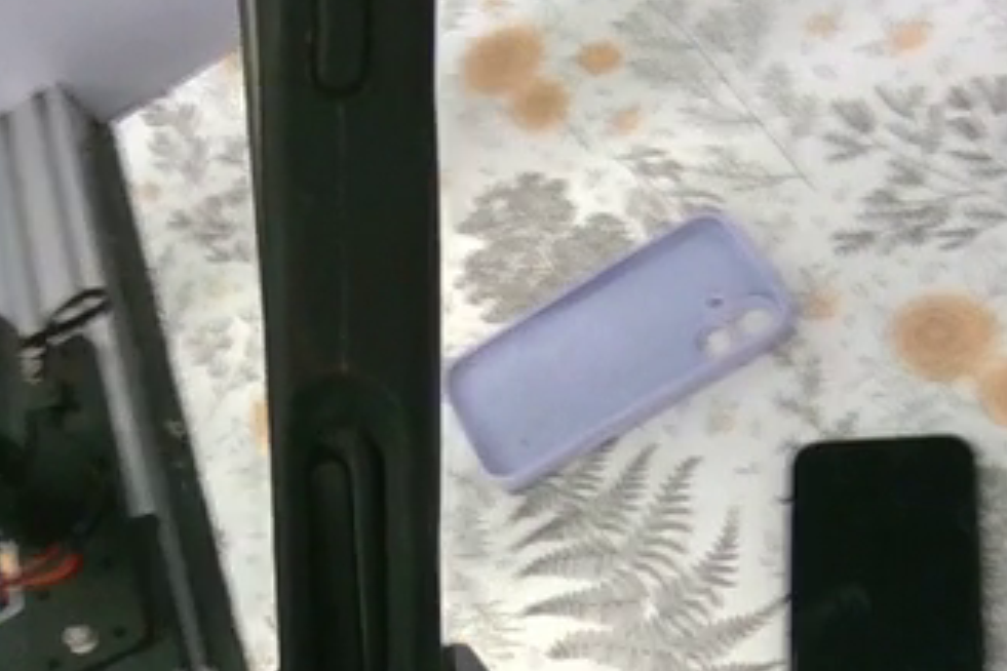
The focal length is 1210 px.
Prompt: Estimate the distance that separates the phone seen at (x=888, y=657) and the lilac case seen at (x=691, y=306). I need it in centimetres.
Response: 18.0 cm

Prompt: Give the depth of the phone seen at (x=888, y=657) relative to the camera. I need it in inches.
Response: 17.8 in

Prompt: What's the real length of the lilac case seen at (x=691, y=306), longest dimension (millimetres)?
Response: 152 mm

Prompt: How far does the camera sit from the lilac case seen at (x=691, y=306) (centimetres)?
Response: 54.0 cm

